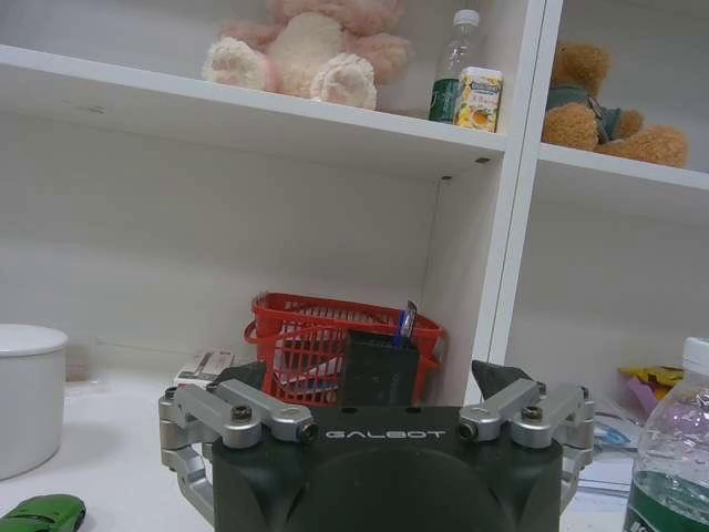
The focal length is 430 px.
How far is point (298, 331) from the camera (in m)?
0.507
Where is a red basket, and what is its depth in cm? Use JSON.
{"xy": [296, 331], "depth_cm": 50.7}
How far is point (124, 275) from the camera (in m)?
0.663
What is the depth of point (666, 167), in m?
0.482
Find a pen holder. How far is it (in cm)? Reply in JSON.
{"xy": [380, 370], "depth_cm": 43.5}
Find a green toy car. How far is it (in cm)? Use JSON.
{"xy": [50, 512], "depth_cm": 25.8}
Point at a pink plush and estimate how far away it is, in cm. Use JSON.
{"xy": [277, 55], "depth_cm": 54.1}
